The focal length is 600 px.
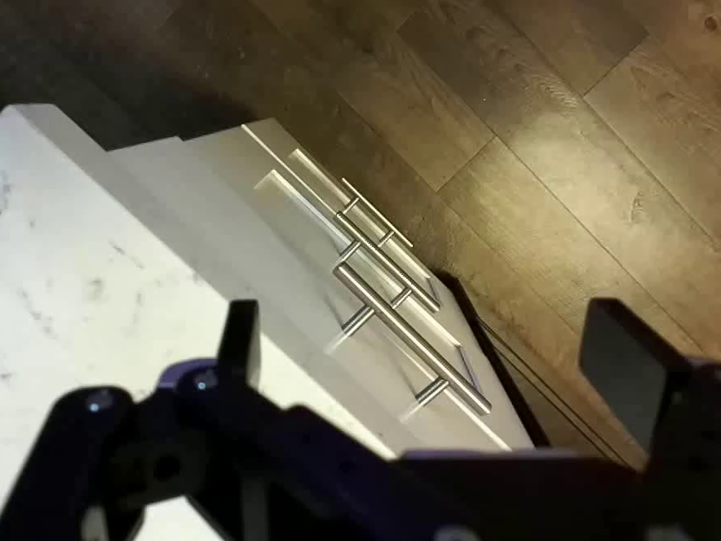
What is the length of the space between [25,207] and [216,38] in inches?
36.27

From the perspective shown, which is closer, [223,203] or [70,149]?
[70,149]

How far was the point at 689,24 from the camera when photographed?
1095mm

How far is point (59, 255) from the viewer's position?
0.259m

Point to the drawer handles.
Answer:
[413, 339]

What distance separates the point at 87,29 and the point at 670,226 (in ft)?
3.811

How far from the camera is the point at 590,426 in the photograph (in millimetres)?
1319

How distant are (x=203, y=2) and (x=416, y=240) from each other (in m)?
0.594

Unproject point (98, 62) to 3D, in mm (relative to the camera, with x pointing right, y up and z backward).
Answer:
(-490, 389, -1082)

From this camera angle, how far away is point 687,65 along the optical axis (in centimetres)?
111.5

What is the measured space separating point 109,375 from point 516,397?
1.862 feet

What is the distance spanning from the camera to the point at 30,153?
24.7cm

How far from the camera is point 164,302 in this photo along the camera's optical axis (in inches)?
10.46

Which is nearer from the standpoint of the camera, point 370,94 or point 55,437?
point 55,437

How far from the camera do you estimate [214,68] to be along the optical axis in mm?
1091

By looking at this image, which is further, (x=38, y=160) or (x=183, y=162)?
(x=183, y=162)

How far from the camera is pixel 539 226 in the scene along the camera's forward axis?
3.922ft

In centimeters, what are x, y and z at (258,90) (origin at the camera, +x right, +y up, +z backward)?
(-19.1, 33.5, -110.4)
